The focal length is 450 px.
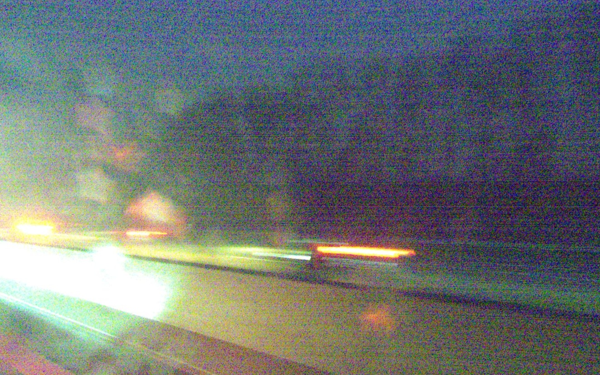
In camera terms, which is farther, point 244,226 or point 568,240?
point 244,226

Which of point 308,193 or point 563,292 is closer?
point 563,292

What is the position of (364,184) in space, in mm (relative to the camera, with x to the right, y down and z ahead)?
(6122, -259, 43082)

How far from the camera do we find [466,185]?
38.1 m

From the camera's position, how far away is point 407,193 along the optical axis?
40731 mm

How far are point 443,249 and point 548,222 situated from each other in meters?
21.2

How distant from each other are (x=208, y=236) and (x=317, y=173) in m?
14.2

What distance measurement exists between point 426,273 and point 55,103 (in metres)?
11.8

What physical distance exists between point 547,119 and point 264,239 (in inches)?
1033

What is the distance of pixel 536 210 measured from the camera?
3175 cm

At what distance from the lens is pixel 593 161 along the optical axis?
33.0m

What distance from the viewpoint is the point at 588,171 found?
32488mm

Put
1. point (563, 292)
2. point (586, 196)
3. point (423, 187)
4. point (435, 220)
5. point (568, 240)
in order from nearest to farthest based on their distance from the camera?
point (563, 292) < point (568, 240) < point (586, 196) < point (435, 220) < point (423, 187)

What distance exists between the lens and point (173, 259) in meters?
20.4

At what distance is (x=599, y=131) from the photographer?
3789 cm

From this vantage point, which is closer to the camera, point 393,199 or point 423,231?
point 423,231

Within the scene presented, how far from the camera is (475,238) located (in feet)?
104

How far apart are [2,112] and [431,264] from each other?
12.2 m

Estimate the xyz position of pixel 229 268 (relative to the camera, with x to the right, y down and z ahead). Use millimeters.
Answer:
(-2580, 2897, 16730)

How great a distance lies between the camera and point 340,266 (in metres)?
13.9

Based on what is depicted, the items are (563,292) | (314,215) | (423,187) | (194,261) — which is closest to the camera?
(563,292)

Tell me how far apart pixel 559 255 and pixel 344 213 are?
19.4m

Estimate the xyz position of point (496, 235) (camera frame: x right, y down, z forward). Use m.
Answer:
(13.54, 3.26, 30.94)
